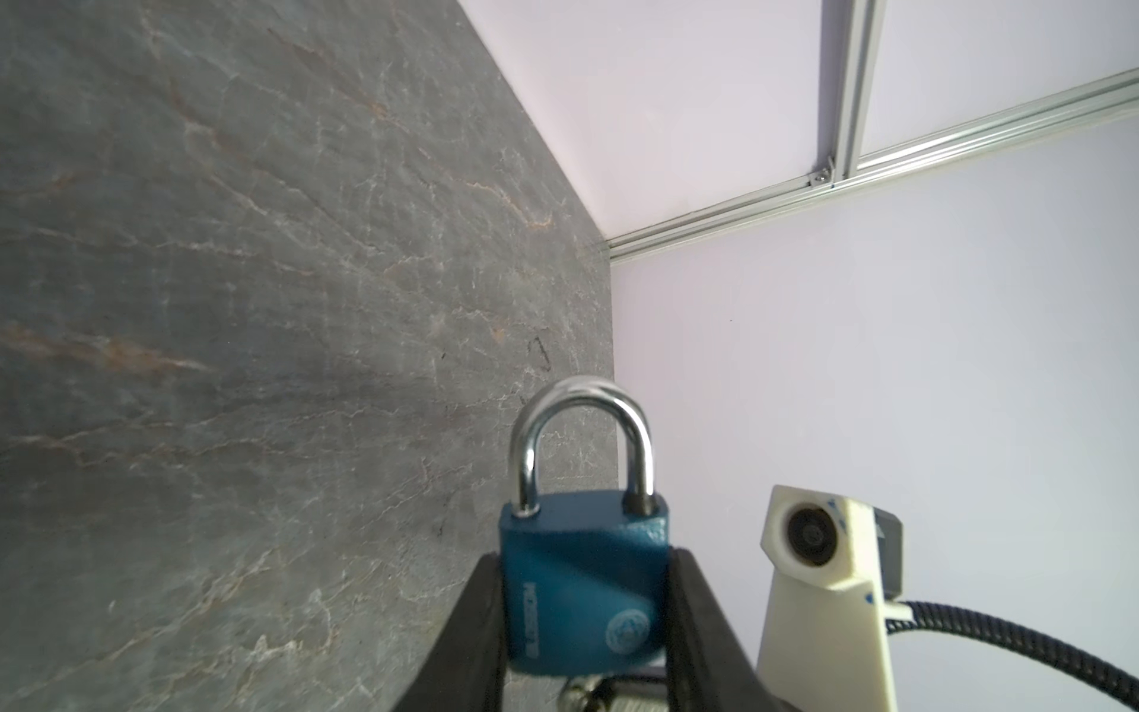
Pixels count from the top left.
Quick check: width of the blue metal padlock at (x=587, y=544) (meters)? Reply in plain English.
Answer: The span of the blue metal padlock at (x=587, y=544) from edge to edge is 0.034 meters.
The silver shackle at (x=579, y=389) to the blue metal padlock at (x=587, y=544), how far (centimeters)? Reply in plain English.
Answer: From the silver shackle at (x=579, y=389) to the blue metal padlock at (x=587, y=544) it is 2.9 centimeters.
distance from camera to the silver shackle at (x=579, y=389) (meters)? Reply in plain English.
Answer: The depth of the silver shackle at (x=579, y=389) is 0.079 meters.
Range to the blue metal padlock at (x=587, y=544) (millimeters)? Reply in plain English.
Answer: The estimated depth of the blue metal padlock at (x=587, y=544) from the camera is 79 millimeters.
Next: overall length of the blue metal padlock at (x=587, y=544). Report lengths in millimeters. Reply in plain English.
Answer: End to end, the blue metal padlock at (x=587, y=544) spans about 56 millimeters.
